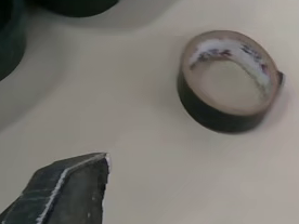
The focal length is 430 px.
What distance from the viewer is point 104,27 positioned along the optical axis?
24.0cm

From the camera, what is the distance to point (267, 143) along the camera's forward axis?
21.4cm

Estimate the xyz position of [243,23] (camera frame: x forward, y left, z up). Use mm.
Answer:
(257, -56, 53)

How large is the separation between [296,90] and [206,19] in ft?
0.219

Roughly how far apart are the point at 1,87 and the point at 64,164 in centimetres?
13.9

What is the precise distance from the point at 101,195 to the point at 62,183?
0.95 inches

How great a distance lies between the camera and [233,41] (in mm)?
232

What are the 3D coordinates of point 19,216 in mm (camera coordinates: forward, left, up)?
(68, 20, -16)

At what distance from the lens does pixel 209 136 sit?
212 mm

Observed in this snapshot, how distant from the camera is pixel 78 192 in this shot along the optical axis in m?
0.081

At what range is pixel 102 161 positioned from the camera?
0.330ft

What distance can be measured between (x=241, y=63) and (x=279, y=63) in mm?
33

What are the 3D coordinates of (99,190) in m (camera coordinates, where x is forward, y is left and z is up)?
(0.096, 0.011, -0.017)

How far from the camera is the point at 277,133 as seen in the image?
21.8 cm

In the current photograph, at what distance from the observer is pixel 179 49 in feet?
0.786

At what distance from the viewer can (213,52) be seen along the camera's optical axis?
8.94 inches
